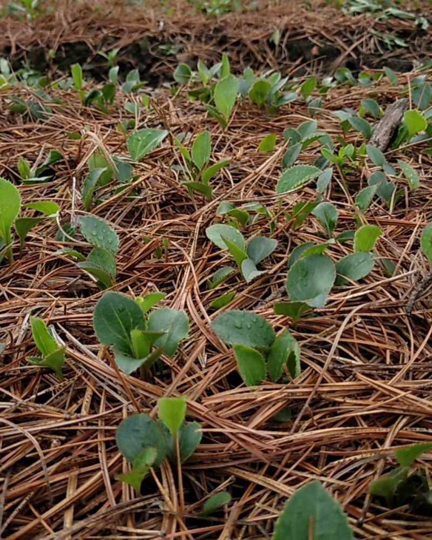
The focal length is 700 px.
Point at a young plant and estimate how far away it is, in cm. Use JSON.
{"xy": [156, 439], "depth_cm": 39.4}
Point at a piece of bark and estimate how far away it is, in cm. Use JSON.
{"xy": [389, 124], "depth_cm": 66.3}
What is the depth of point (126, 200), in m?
0.611
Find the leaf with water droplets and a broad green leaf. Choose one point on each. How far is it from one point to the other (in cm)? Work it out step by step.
Leaf with water droplets: pixel (99, 233), depth ≈ 53.4 cm
Broad green leaf: pixel (243, 329), depth ≈ 43.9 cm
Gap in the image plane ≈ 12.4 cm
Depth gap = 53.4 − 43.9 = 9.5 cm
Total distance = √(gap in the image plane² + depth gap²) = √(12.4² + 9.5²) = 15.6 cm
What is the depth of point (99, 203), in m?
0.604
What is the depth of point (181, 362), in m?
0.451
